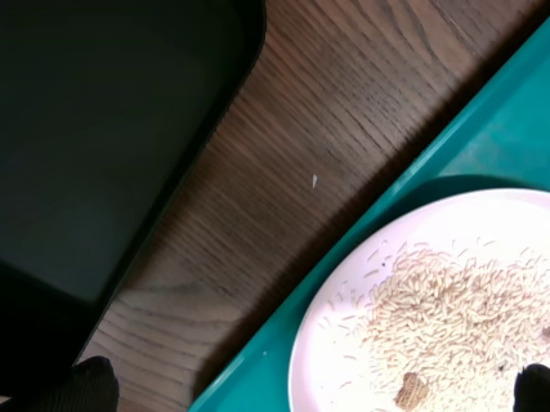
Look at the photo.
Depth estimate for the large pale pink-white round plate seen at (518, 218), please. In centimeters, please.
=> 18.9 centimetres
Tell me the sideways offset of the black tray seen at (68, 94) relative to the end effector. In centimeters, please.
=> 10.3 centimetres left
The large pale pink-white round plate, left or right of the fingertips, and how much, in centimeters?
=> 9.0 centimetres right
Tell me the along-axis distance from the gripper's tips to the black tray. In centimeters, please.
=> 10.7 centimetres
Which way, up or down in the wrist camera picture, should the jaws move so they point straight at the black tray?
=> up
